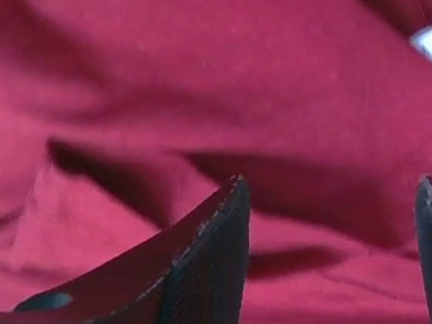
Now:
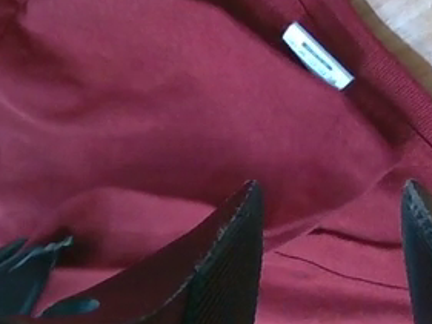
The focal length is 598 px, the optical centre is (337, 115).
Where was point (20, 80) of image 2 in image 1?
[23, 72]
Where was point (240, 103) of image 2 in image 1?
[325, 114]
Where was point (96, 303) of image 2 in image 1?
on the gripper
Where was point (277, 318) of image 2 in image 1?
out of view
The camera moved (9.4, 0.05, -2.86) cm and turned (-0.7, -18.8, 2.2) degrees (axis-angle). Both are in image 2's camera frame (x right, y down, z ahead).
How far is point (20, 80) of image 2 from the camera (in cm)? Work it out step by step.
In image 1: (23, 72)
Lens distortion: small
Corrected for the turn = (23, 72) rotated by (0.7, 18.8, -2.2) degrees = (242, 77)
Disparity in x = 242 - 20 = 222 px
Pixels from centre = 242 - 337 = -95 px
Depth = (focal length × move right - pixels from centre × move ahead) / disparity = (598 × 9.4 - (-95) × (-2.86)) / 222 = (5621.2 - 271.7) / 222 = 5349.5 / 222 = 24.1 cm
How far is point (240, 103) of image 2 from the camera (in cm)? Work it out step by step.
In image 1: (325, 114)
Lens distortion: small
Corrected for the turn = (325, 114) rotated by (0.7, 18.8, -2.2) degrees = (527, 103)
Disparity in x = 527 - 240 = 287 px
Pixels from centre = 527 - 337 = 190 px
Depth = (focal length × move right - pixels from centre × move ahead) / disparity = (598 × 9.4 - 190 × (-2.86)) / 287 = (5621.2 - (-543.4)) / 287 = 6164.6 / 287 = 21.5 cm
